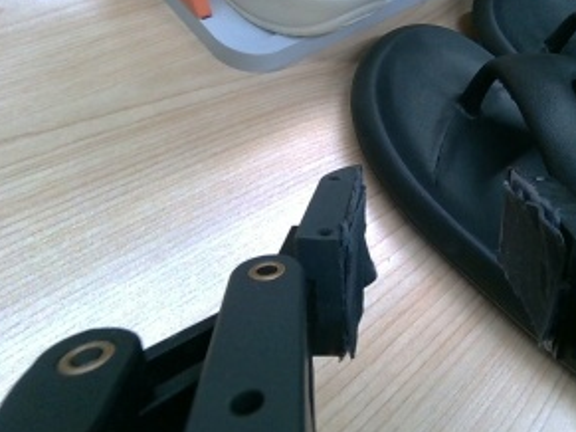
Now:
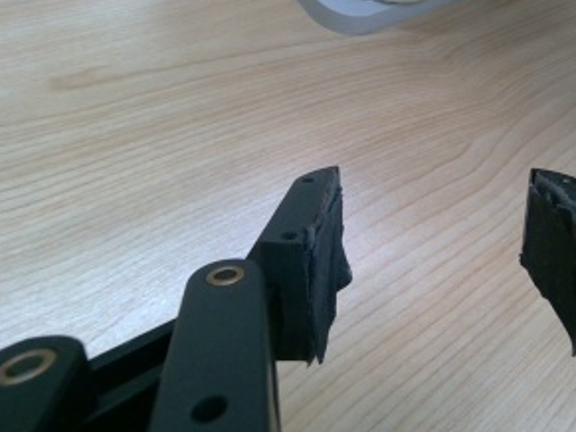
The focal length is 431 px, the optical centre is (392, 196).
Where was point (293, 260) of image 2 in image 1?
on the gripper
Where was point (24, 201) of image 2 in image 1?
out of view
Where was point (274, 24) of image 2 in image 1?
[173, 69]
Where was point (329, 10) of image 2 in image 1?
[232, 50]
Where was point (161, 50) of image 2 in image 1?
[42, 110]
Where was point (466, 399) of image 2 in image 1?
out of view
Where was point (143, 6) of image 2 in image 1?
[20, 62]
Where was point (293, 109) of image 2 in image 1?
[196, 161]
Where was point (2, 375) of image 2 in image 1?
on the gripper
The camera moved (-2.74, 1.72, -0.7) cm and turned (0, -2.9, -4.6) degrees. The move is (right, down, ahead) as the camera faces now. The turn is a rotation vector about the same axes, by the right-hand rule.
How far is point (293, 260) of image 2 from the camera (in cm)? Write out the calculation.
Same point in image 1: it moves with the camera, so can't triangulate
Estimated depth ≈ 7.3 cm
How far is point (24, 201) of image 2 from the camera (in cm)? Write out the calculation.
Same point in image 1: out of view, so can't triangulate
Estimated depth ≈ 14.1 cm
